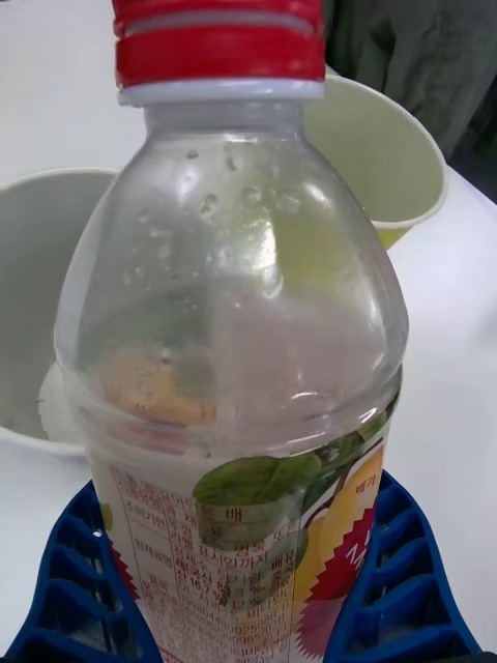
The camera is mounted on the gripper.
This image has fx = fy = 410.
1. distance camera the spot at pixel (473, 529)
46.8 cm.
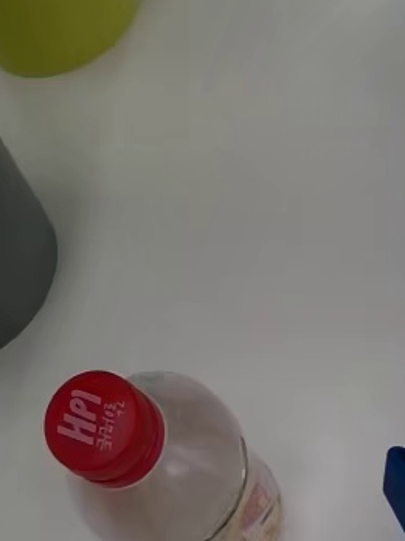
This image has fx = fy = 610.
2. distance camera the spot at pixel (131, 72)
52.1 cm.
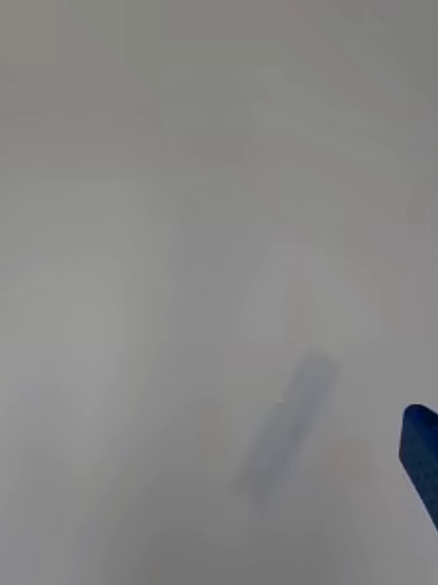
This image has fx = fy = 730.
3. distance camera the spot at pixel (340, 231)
39.4 cm.
